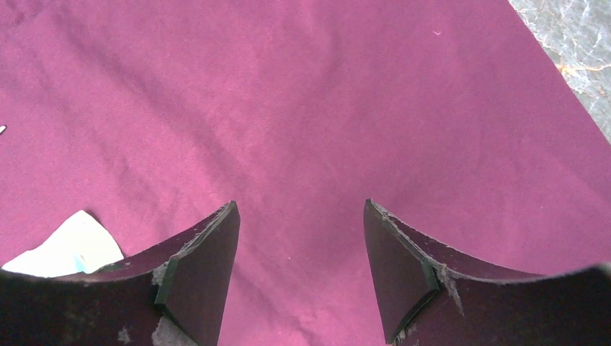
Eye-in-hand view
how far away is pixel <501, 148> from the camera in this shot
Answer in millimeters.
Close to 261 millimeters.
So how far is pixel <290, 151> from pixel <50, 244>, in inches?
Somewhere around 7.7 inches.
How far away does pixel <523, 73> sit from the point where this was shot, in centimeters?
The camera is 25.7 centimeters from pixel <523, 73>.
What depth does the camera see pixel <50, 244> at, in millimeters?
About 235 millimeters.
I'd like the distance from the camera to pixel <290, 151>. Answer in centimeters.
The camera is 24.7 centimeters from pixel <290, 151>.
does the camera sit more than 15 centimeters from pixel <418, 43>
Yes
